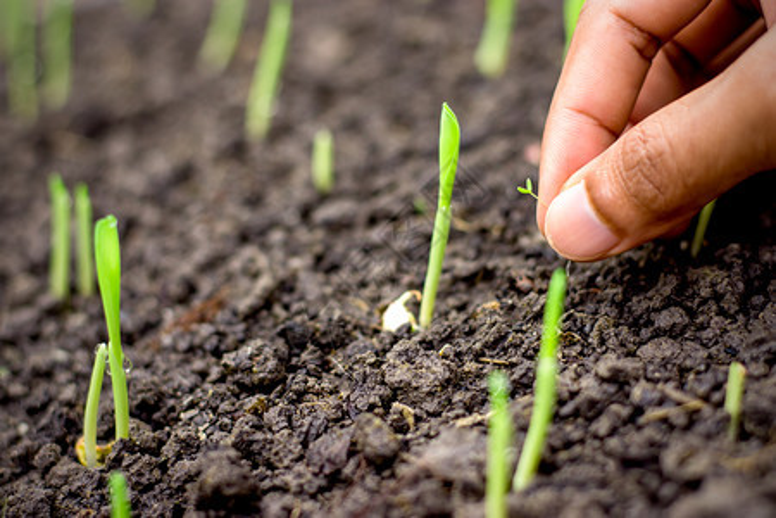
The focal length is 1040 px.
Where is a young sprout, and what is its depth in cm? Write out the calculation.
Position in the image: (442, 209)
Endpoints: (426, 327), (452, 111)
Size in pixels = √((452 − 426)² + (327 − 111)²) = 218 px
True size ≈ 4.1 cm
Distance = focal length × true size / size in pixels = 1040 × 4.1 / 218 = 19.6 cm
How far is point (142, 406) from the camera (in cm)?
21.6
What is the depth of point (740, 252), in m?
0.207
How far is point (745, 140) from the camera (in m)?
0.172
